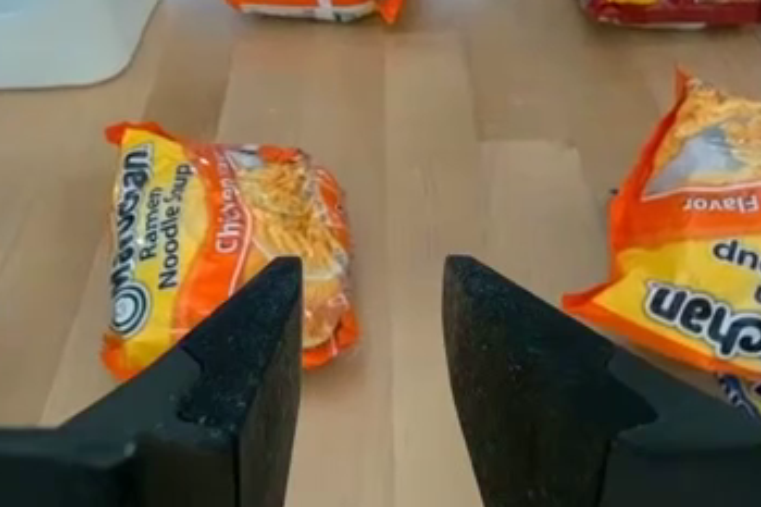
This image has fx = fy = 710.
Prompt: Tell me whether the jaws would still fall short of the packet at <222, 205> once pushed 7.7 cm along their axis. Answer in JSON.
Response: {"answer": true}

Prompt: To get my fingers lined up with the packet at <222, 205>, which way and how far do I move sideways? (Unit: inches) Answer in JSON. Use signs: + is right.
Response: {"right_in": -1.8}

